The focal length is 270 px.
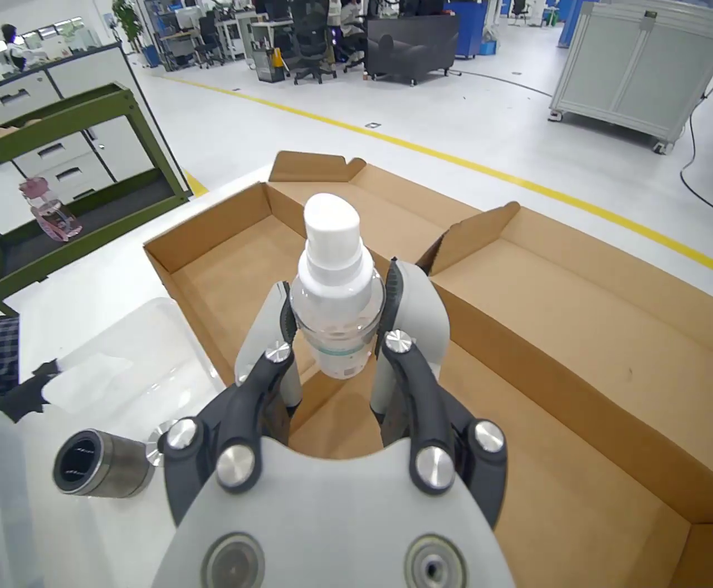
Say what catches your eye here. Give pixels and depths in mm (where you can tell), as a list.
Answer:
- clear spray bottle (336,290)
- metal sleeve bearing (102,463): 200 mm

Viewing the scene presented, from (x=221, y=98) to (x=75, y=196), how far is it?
2.402 m

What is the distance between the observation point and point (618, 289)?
1.013ft

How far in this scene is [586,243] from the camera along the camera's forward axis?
0.338 m

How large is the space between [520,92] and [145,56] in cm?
613.1

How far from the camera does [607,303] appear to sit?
11.54 inches

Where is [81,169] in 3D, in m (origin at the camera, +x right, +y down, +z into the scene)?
(-1.444, -0.615, 1.348)

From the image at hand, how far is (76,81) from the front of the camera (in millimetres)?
1120

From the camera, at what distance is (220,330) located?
13.53 inches

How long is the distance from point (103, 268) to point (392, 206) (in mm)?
525

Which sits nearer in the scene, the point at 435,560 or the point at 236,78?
the point at 435,560

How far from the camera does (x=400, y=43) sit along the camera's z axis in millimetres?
2391

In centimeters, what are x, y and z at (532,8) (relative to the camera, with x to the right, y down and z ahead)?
(291.0, -427.2, 360.7)

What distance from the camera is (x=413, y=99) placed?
2386mm

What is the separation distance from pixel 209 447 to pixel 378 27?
3.453 metres

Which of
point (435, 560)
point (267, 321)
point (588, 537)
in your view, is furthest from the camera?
point (588, 537)

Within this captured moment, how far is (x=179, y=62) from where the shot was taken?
4433 millimetres
